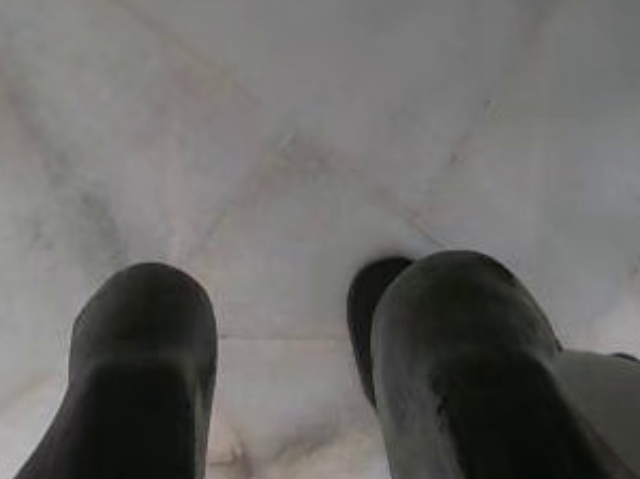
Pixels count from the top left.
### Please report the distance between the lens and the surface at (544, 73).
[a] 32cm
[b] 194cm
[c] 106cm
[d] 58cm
[d] 58cm

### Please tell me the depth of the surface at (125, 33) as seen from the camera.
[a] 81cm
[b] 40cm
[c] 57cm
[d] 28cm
[c] 57cm

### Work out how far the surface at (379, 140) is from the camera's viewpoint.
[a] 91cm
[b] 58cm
[b] 58cm

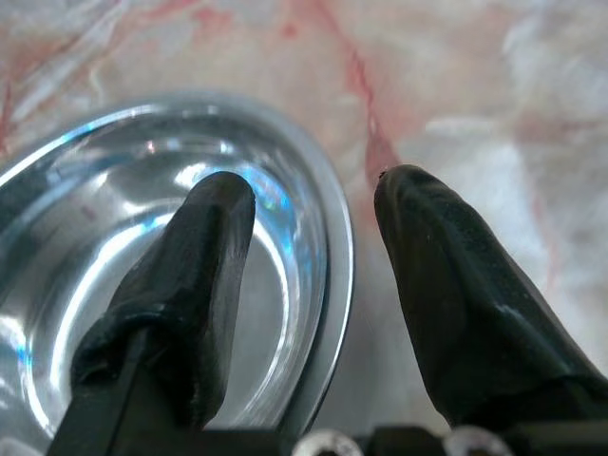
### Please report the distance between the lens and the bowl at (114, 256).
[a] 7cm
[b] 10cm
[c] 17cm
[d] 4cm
[c] 17cm

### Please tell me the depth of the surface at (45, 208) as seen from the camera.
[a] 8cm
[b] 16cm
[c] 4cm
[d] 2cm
[b] 16cm

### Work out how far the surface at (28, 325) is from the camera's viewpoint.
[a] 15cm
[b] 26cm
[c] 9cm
[a] 15cm

